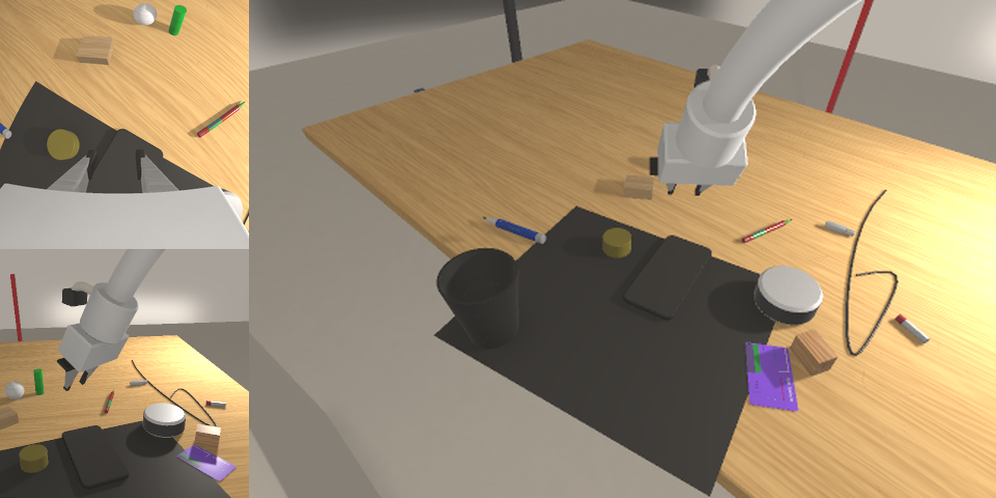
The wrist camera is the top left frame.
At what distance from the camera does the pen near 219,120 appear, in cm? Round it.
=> 24 cm.
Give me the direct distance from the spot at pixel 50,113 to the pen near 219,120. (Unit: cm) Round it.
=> Looks like 27 cm.
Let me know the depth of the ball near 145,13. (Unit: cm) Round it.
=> Maybe 24 cm.
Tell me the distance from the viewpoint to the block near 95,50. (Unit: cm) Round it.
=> I'd say 25 cm.
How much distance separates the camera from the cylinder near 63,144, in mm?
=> The depth is 231 mm.
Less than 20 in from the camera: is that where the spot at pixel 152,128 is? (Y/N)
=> Y
